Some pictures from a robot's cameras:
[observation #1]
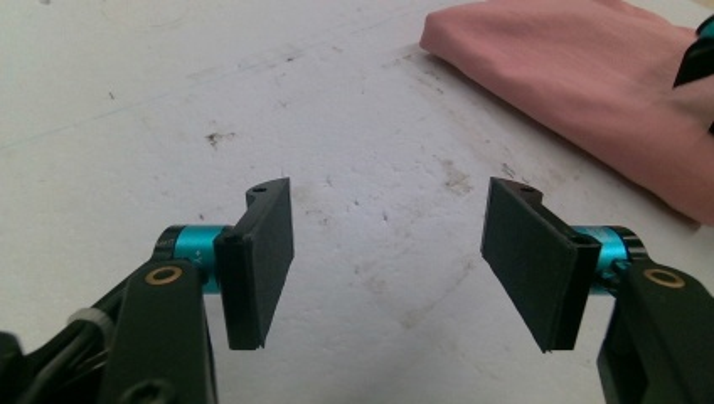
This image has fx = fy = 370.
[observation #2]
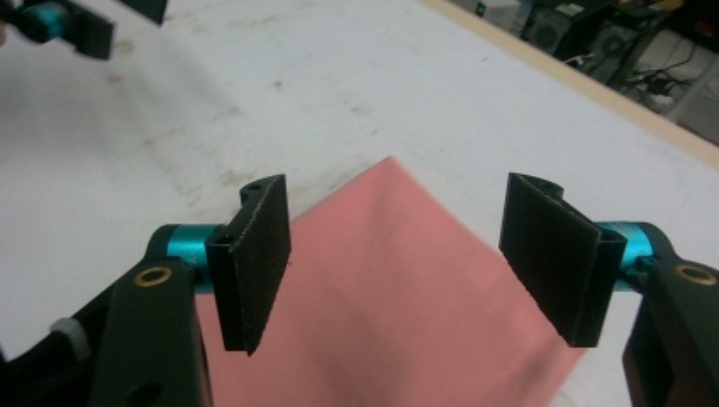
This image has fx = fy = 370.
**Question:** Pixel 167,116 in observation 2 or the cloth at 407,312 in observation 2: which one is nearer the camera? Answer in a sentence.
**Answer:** The cloth at 407,312 in observation 2 is closer.

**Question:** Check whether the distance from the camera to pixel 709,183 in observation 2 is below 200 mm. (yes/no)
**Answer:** No.

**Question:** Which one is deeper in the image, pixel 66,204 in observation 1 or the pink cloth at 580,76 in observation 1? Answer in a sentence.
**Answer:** The pink cloth at 580,76 in observation 1 is the more distant one.

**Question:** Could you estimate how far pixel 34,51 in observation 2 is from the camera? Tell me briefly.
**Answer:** Around 329 mm.

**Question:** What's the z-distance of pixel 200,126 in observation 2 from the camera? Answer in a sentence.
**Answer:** Its depth is about 285 mm.

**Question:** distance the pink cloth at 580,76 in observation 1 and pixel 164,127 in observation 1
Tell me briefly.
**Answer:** Looks like 224 mm.

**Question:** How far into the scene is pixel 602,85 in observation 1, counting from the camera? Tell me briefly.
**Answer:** Roughly 201 mm from the viewpoint.

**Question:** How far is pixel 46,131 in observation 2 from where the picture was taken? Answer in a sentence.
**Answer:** The depth is 268 mm.

